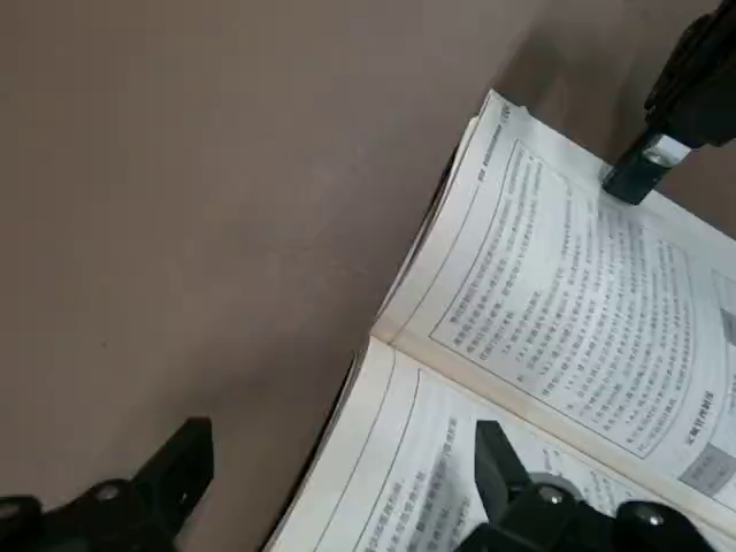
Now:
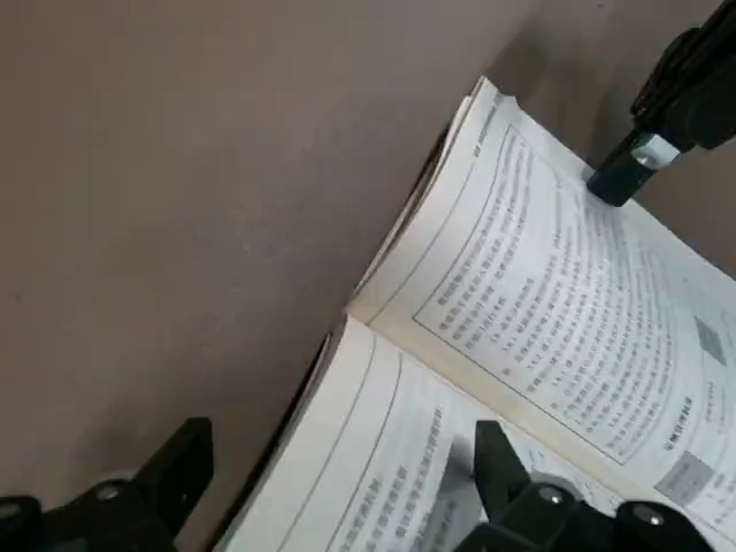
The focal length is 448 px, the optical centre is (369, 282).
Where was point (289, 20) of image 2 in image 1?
[304, 70]
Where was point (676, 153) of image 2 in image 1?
[688, 151]
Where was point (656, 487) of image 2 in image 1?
[679, 478]
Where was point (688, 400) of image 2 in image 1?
[709, 395]
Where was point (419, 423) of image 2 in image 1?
[434, 432]
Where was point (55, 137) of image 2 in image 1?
[121, 210]
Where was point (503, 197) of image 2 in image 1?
[507, 216]
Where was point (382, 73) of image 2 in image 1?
[392, 105]
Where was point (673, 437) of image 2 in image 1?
[693, 431]
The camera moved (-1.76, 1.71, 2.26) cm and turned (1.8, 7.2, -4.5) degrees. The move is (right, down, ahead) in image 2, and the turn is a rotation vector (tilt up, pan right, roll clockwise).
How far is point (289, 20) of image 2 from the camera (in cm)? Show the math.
Match in image 1: (304, 70)
Lens distortion: small
With the camera's turn undone = (304, 70) rotated by (-1.8, -7.2, 4.5) degrees = (263, 75)
Shift in y = 75 - 20 = 55 px
Pixels from centre = 75 - 282 = -207 px
Depth = (focal length × move down - pixels from centre × move ahead) / shift = (448 × 1.71 - (-207) × 2.26) / 55 = (766.08 - (-467.82)) / 55 = 1233.9 / 55 = 22.4 cm
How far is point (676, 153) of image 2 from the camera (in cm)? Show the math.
Match in image 1: (688, 151)
Lens distortion: small
With the camera's turn undone = (688, 151) rotated by (-1.8, -7.2, 4.5) degrees = (616, 197)
Shift in x = 616 - 676 = -60 px
Pixels from centre = 616 - 369 = 247 px
Depth = (focal length × move right - pixels from centre × move ahead) / shift = (448 × (-1.76) - 247 × 2.26) / (-60) = (-788.48 - 558.22) / (-60) = -1346.7 / (-60) = 22.4 cm
